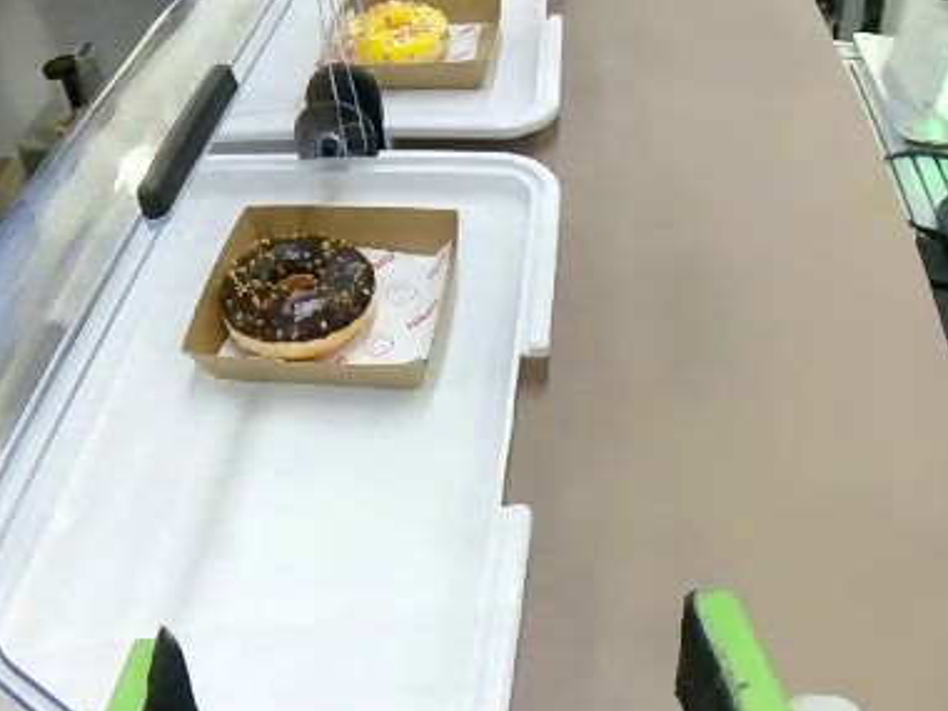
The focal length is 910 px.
Say the chocolate donut at pixel 300,290 is blown leftward. Does it drift toward the middle or the edge of the image?

The edge.

Viewing this photo on a small screen that starts at the top and scrolls down, which of the chocolate donut at pixel 300,290 or the yellow donut at pixel 395,33 comes into view last?

The chocolate donut.

Should the camera pan right to bring the chocolate donut at pixel 300,290 to the centre of the shot?

No.

